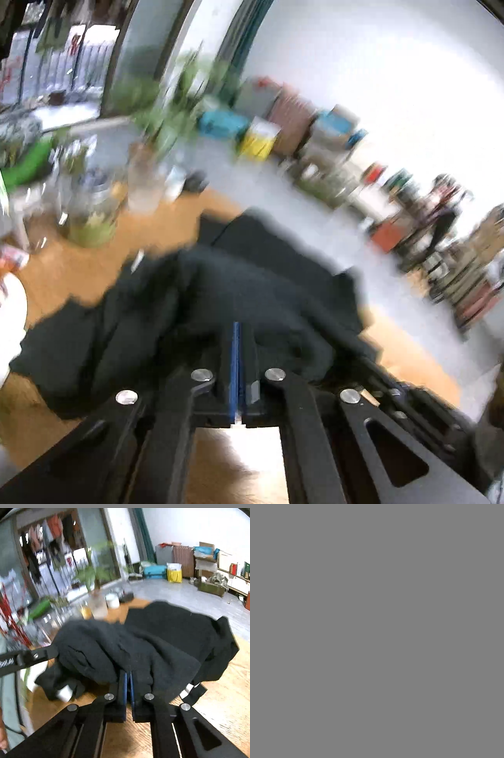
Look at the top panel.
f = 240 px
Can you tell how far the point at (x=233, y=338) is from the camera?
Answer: 10.1 cm.
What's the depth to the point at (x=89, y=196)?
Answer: 30.4 cm.
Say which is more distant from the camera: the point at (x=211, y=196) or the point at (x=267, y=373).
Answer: The point at (x=211, y=196).
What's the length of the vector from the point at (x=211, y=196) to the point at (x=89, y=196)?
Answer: 33.5 cm.
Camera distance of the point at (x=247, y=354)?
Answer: 9.0 cm.
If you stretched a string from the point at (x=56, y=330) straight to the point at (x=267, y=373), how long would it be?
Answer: 28.2 cm.
